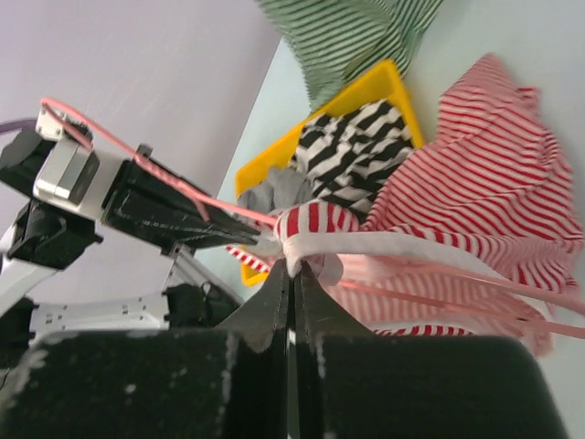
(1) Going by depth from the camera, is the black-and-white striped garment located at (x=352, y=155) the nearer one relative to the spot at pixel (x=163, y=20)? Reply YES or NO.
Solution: YES
